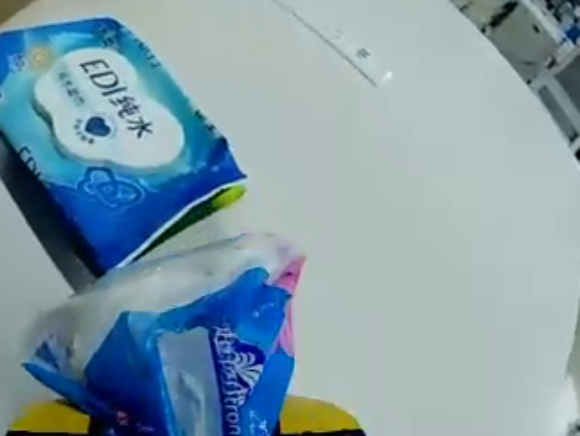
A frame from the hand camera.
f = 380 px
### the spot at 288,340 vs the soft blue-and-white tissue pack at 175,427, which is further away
The spot at 288,340 is farther.

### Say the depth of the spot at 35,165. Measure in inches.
Maybe 6.4 inches.

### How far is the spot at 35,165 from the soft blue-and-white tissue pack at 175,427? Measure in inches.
I'd say 6.4 inches.

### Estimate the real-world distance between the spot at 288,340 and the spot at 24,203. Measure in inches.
Roughly 7.7 inches in a straight line.

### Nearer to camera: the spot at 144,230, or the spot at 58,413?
The spot at 58,413, by the look of it.

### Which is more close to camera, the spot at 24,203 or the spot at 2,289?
The spot at 2,289.

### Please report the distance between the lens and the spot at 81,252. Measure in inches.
The depth is 7.6 inches.

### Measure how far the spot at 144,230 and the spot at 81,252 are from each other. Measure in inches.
2.2 inches or so.

